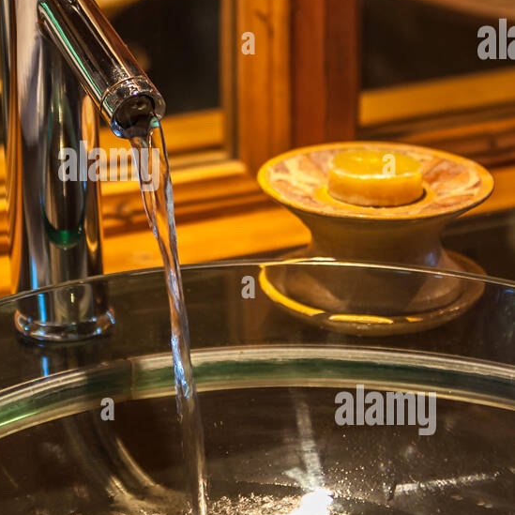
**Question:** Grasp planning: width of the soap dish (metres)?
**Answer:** 0.15

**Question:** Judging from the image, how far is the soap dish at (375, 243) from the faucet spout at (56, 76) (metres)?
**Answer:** 0.24

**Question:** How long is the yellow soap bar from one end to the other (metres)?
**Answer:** 0.06

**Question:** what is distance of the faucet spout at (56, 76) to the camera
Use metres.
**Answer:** 1.35

